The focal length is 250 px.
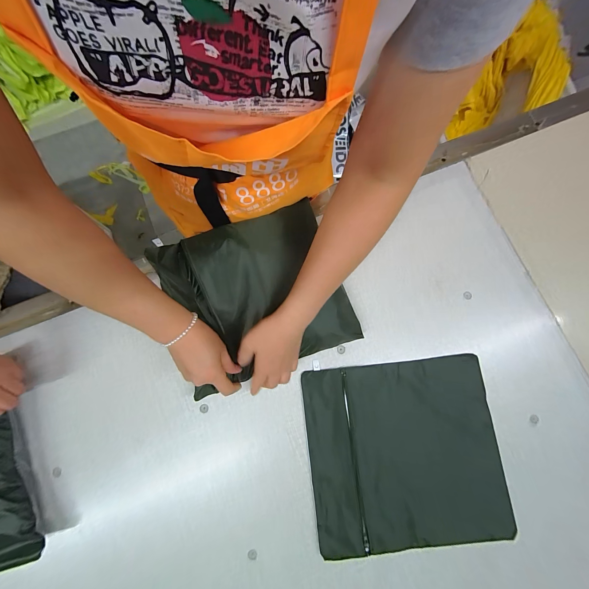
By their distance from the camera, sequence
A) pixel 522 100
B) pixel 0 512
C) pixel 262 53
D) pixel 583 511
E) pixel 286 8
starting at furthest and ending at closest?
pixel 522 100
pixel 583 511
pixel 0 512
pixel 262 53
pixel 286 8

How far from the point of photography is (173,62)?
0.496ft

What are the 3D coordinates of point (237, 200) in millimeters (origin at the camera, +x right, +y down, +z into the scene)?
(-81, -133, 358)

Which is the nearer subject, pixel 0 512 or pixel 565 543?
pixel 0 512

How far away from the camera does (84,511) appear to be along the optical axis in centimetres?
39.0

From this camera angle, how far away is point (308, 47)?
152mm

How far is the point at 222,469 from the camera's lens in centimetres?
39.9

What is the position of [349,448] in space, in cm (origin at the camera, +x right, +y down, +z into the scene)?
(8.8, 24.6, 40.6)

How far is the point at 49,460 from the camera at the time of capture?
40.0 cm

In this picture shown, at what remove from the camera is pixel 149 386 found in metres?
0.422

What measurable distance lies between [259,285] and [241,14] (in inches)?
11.32

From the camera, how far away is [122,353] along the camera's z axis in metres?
0.430

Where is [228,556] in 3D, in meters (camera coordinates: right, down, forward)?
(-0.100, 0.394, 0.380)

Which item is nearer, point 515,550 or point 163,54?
point 163,54

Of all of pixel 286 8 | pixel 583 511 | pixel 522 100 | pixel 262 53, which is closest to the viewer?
pixel 286 8

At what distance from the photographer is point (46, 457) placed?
0.402m

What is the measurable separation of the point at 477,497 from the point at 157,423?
51.6cm

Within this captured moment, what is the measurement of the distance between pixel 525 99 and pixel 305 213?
1.285m

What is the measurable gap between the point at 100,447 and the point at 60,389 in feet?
0.381

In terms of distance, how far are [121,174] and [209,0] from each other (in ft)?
5.311

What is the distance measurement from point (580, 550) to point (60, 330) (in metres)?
0.893

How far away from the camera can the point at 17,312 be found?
0.441 m

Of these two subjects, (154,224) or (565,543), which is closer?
(565,543)
